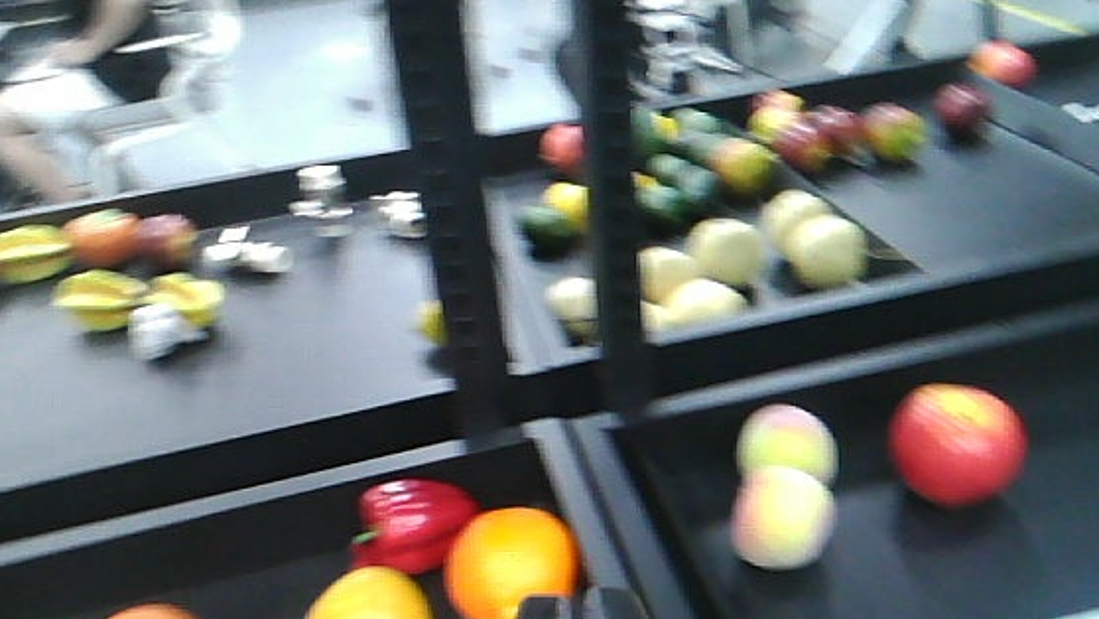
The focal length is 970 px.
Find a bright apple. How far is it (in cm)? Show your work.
Pixel: (956, 438)
Opposite edges: (958, 385), (958, 505)
Size in the image = 505 − 385 = 120 px
Actual size ≈ 9.8 cm
Distance = focal length × actual size ÷ size in the image = 970 × 9.8 ÷ 120 = 79.2 cm
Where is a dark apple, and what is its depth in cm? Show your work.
Pixel: (964, 107)
Opposite edges: (963, 83), (963, 140)
Size in the image = 140 − 83 = 57 px
Actual size ≈ 8.4 cm
Distance = focal length × actual size ÷ size in the image = 970 × 8.4 ÷ 57 = 142.9 cm
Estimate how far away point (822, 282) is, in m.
1.100
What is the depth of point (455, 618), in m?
0.761
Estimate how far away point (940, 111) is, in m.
1.467
